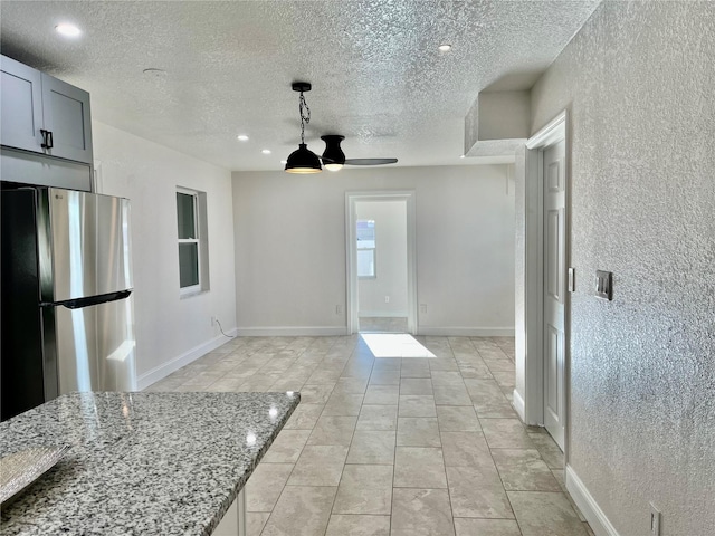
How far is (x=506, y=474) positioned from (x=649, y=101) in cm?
207

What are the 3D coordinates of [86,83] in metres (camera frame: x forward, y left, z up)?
(2.79, 1.66, 1.13)

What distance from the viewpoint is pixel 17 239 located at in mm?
2232

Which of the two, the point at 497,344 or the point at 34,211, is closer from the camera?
the point at 34,211

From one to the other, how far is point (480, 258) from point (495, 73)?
3.81 m

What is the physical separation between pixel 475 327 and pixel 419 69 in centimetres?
439

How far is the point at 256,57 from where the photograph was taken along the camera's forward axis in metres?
2.44

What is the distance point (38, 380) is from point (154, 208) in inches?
98.4

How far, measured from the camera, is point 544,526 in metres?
2.14

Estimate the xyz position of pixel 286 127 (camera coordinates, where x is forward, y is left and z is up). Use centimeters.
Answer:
(399, 62, 123)

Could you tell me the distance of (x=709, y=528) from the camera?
4.16 feet

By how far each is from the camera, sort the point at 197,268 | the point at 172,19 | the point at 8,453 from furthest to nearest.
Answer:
the point at 197,268, the point at 172,19, the point at 8,453

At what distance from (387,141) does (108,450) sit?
4020 mm

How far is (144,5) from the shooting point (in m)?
1.89

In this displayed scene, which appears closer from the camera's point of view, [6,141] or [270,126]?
[6,141]

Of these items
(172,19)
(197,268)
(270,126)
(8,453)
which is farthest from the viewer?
(197,268)

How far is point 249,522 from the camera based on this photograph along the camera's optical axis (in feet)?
7.30

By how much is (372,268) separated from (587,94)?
616 centimetres

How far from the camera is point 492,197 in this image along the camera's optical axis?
6215 mm

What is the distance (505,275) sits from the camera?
628cm

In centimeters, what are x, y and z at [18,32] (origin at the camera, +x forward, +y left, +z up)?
(210, 156, 108)

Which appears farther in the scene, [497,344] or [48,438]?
[497,344]

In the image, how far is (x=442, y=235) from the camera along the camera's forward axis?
20.7 ft
